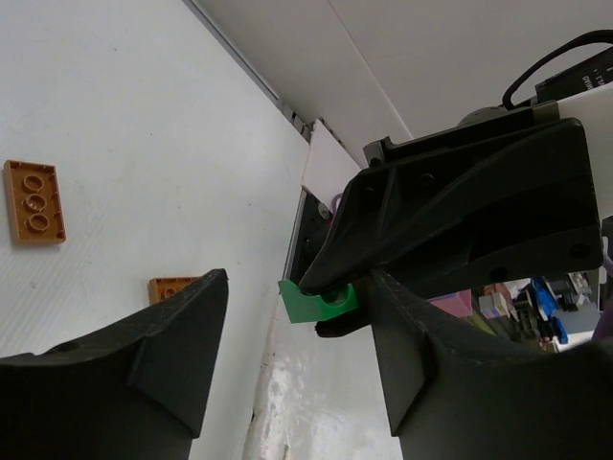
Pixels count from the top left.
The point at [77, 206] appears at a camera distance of 12.4 in.
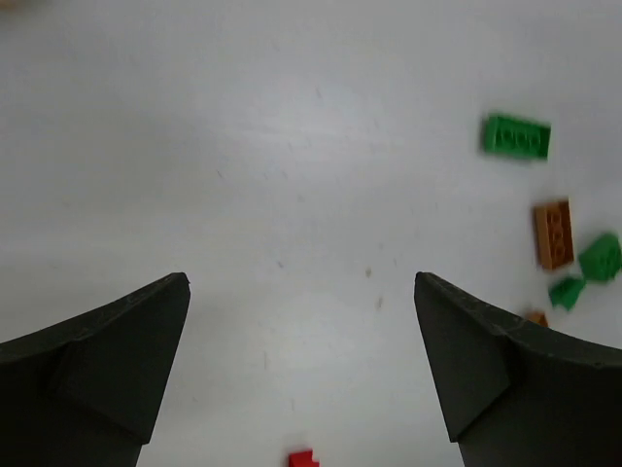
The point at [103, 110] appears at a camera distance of 8.6 in.
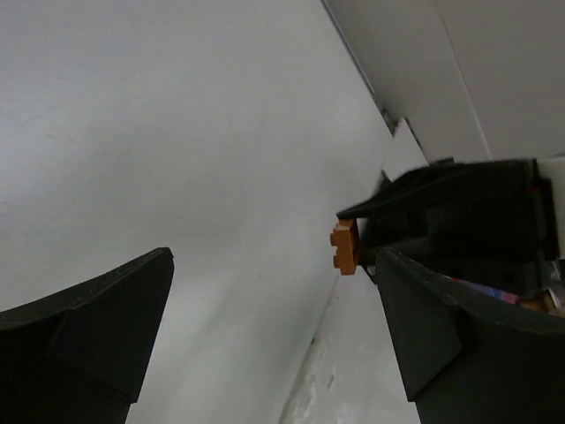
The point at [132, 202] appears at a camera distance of 11.4 in.
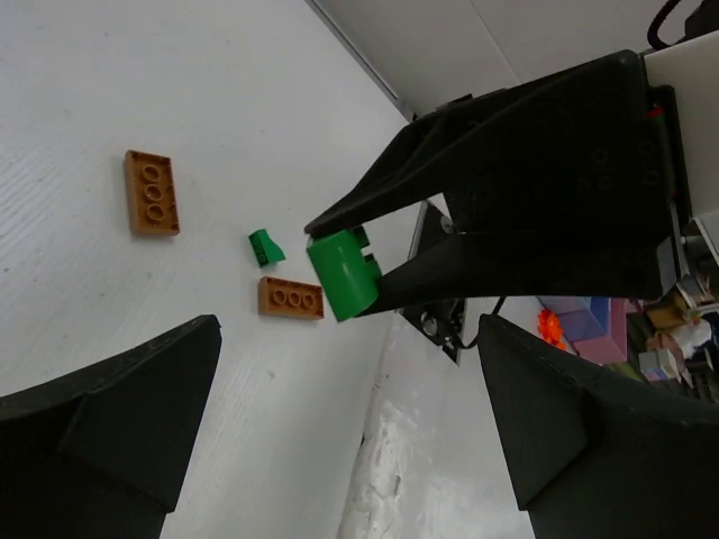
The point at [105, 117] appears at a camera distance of 12.9 in.
